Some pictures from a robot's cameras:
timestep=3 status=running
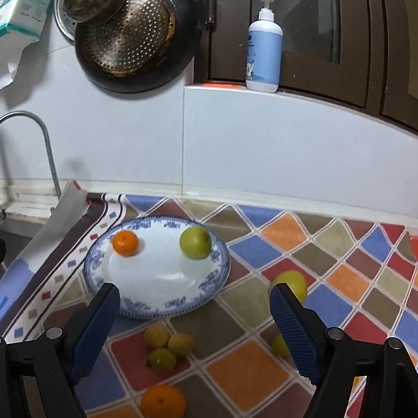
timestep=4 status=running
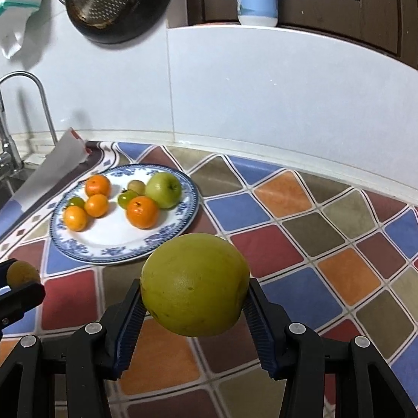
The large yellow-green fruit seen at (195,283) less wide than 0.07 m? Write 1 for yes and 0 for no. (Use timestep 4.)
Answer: 1
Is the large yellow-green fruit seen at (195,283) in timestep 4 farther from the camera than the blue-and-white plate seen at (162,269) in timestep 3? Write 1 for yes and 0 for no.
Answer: 0
